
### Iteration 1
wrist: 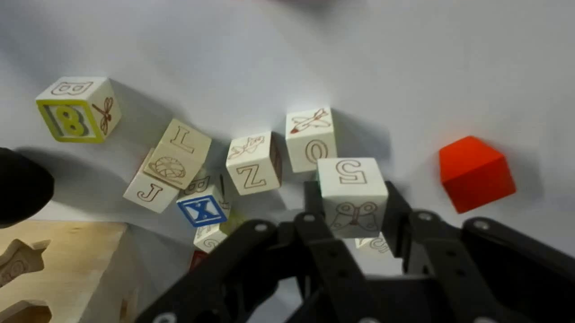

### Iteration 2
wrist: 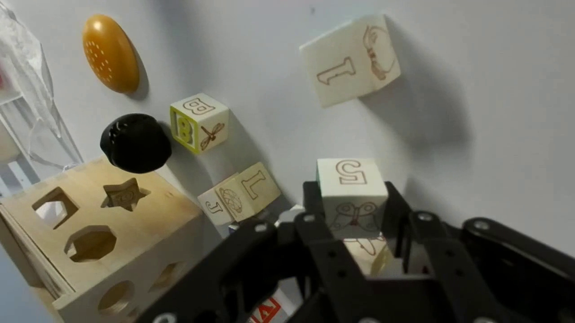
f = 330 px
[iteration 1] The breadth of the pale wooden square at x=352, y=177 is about 3.0cm.
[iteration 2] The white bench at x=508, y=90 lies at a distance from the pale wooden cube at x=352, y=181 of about 7.4cm.
